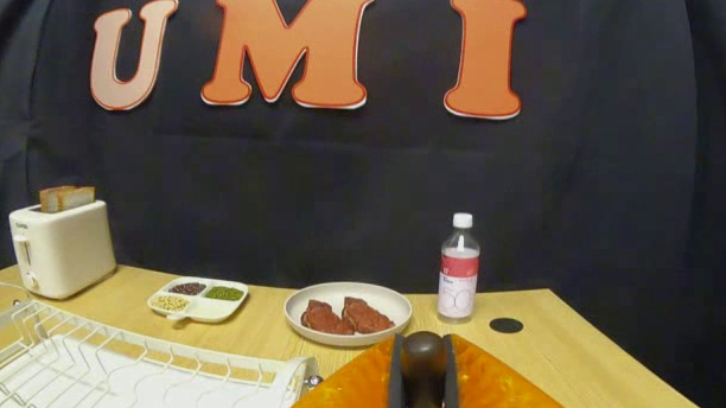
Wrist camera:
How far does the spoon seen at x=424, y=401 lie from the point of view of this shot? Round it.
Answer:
0.11 m
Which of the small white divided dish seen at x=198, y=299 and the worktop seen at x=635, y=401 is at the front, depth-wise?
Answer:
The worktop
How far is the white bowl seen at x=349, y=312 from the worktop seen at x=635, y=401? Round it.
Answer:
0.39 m
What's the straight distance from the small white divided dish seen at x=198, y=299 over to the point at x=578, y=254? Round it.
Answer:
0.72 m
